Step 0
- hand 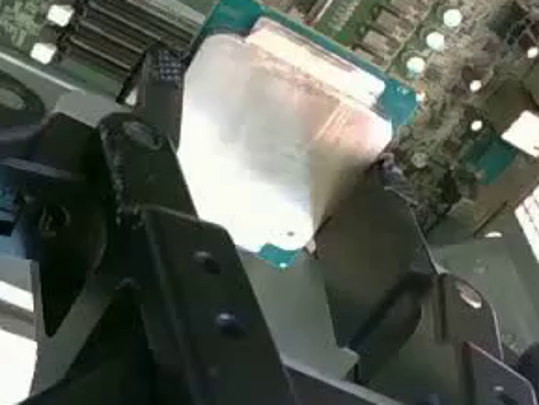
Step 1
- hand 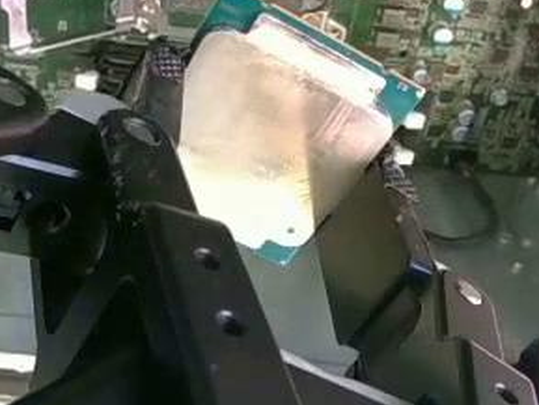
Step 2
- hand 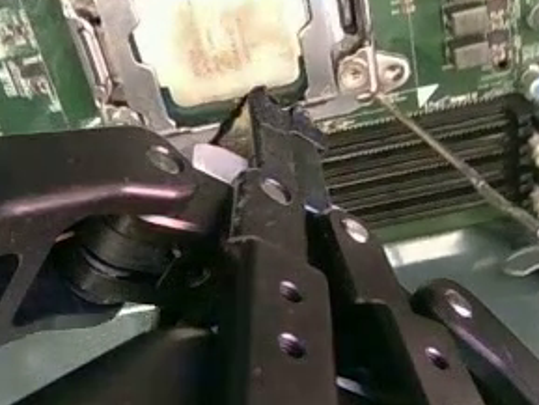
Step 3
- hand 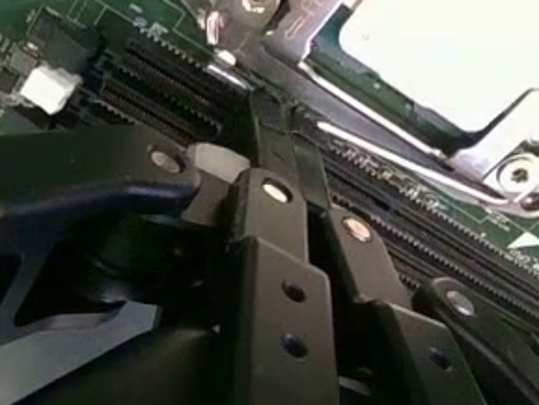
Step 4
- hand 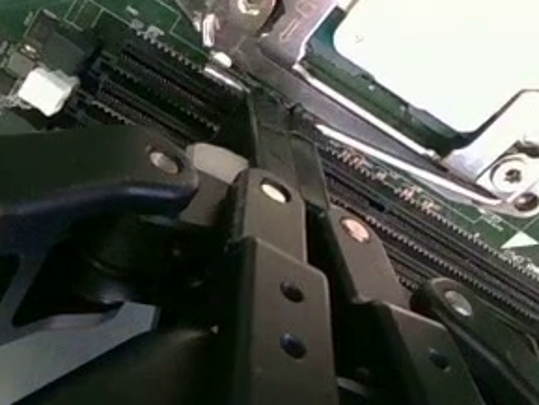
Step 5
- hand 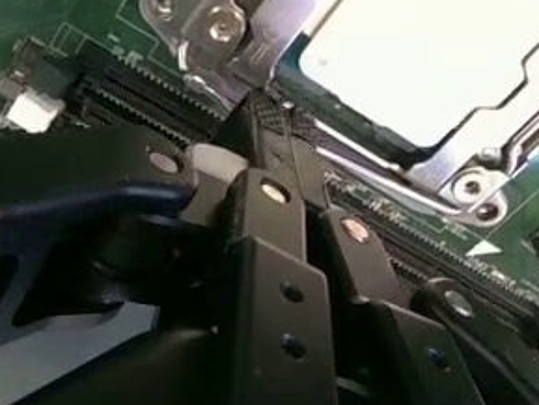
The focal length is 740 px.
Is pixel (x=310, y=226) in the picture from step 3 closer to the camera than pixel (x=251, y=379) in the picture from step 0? no
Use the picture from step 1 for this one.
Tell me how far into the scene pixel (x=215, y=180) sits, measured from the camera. ~15.1 cm
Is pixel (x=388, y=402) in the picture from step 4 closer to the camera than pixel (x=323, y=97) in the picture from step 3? yes
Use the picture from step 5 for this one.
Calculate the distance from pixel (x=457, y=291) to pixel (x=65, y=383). ~7.2 cm
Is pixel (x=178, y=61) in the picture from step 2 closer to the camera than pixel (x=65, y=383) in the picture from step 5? no
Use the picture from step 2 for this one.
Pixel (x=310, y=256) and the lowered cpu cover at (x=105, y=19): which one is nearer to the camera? pixel (x=310, y=256)
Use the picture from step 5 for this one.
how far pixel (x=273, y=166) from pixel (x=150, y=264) ~3.3 cm
